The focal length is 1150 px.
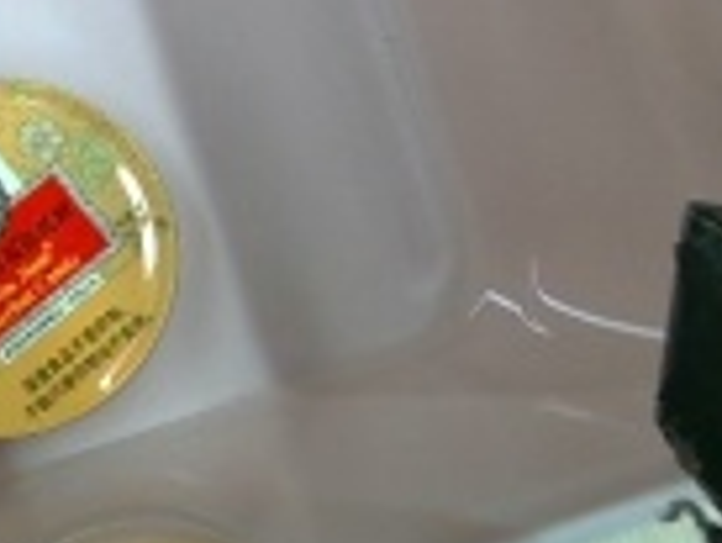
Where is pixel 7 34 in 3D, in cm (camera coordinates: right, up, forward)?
(-7.6, 5.1, 23.7)

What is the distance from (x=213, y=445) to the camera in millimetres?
239

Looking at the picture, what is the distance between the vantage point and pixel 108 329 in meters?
0.219

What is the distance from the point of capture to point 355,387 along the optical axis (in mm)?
253

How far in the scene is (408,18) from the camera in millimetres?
247

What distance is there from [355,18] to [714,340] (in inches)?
6.77

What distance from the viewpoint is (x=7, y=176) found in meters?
0.214

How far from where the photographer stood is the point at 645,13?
165 mm

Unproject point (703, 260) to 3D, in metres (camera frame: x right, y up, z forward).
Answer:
(0.026, 0.001, 0.095)

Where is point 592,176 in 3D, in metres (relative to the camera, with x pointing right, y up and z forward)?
(0.037, 0.016, 0.194)

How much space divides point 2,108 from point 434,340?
107mm

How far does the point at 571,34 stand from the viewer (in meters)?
0.186

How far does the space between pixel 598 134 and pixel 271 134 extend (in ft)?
0.276

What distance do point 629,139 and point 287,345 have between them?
0.098 m

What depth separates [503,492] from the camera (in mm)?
147

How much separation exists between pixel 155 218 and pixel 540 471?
10.1cm

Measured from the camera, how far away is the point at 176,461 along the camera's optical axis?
0.235m

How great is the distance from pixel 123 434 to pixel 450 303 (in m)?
0.077
